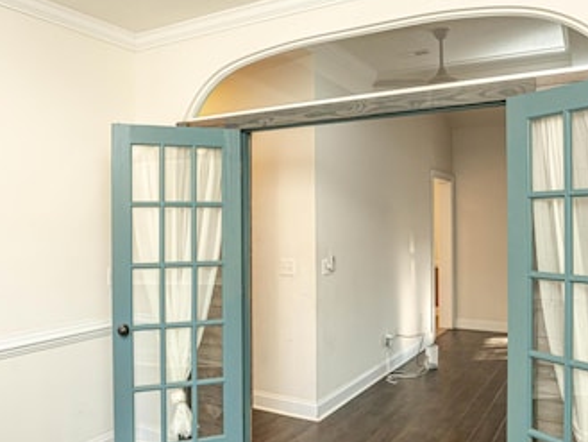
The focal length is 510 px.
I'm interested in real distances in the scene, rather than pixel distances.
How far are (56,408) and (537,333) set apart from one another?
274cm

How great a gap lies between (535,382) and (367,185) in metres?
2.94

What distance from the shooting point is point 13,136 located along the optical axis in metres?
2.97

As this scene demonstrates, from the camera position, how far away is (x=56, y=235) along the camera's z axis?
10.3 feet

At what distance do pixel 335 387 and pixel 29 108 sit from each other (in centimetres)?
302

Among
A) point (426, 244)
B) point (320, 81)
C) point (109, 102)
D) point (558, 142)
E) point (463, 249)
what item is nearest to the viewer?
point (558, 142)

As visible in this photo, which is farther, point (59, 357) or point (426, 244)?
point (426, 244)

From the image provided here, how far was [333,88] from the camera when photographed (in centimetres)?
284

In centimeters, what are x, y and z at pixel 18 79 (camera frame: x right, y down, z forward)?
(-155, -79, 300)

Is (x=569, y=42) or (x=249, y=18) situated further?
(x=249, y=18)

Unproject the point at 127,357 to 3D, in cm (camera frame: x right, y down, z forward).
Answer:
(-96, 80, 299)

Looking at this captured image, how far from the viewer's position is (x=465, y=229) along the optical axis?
752 cm

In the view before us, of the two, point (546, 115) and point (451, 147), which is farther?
point (451, 147)

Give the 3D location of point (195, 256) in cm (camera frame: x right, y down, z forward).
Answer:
(-58, 22, 310)

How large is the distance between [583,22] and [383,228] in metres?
3.17

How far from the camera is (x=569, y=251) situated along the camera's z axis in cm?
202

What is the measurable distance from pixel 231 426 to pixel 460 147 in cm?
582

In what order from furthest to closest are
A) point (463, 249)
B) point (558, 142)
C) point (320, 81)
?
1. point (463, 249)
2. point (320, 81)
3. point (558, 142)

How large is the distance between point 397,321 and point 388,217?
1.15 meters

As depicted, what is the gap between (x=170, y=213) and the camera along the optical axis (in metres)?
3.08

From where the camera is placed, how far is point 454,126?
24.6 ft

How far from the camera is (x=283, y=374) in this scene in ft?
13.6

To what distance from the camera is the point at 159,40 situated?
11.5ft
